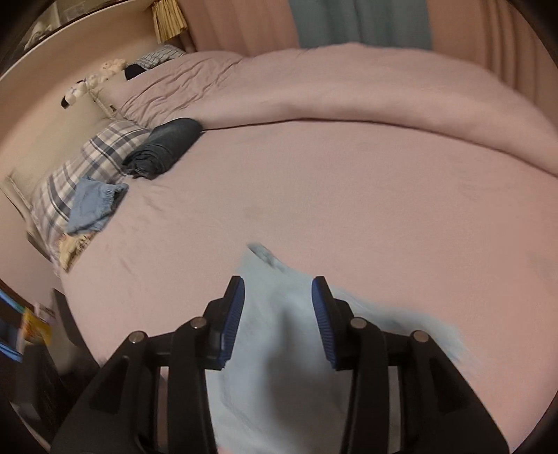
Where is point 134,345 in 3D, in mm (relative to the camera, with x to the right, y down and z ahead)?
(-59, 47, 61)

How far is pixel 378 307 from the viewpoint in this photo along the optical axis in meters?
0.17

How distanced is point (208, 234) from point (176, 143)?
36.6 centimetres

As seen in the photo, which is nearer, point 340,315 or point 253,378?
point 340,315

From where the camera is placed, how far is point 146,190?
0.47 metres

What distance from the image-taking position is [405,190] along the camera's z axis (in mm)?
255

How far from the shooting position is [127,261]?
32.3 cm

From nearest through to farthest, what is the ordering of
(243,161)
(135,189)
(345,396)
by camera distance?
(345,396), (243,161), (135,189)

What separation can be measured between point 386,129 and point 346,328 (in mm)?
406

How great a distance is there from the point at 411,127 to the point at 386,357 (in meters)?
0.44

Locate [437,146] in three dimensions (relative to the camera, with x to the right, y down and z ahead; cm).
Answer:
(28.2, -14.9, 29.1)

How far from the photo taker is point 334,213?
0.867ft

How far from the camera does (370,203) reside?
0.26 metres

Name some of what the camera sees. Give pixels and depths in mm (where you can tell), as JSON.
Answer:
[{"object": "dark rolled cloth", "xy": [163, 147], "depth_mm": 477}, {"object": "checked pillow", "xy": [87, 167]}, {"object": "pants", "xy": [279, 349], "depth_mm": 174}, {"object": "small blue garment", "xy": [93, 206]}]

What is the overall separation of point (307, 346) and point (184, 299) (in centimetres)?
16.5

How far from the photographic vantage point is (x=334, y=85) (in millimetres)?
379

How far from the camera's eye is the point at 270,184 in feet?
1.09

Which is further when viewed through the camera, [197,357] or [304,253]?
[304,253]
